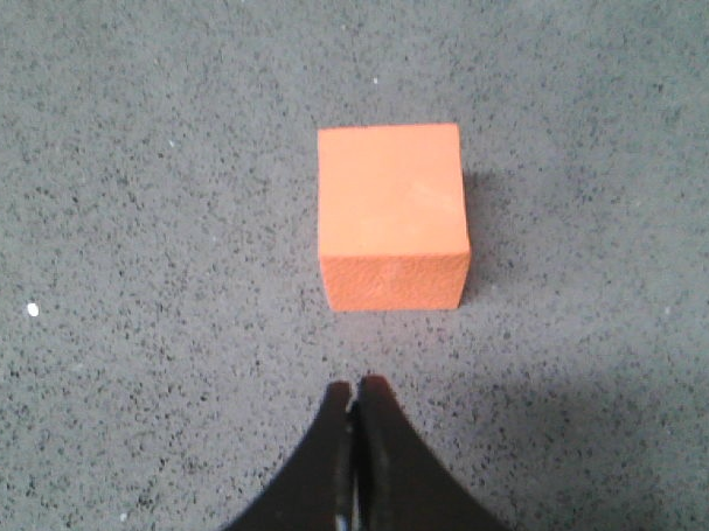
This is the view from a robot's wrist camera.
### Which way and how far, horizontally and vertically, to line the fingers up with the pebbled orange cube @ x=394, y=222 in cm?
right 1.1 / up 0.9

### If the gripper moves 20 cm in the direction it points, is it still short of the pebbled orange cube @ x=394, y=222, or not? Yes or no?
no

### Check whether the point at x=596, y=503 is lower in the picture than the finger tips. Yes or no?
yes

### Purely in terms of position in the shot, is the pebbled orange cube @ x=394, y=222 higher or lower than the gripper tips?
higher

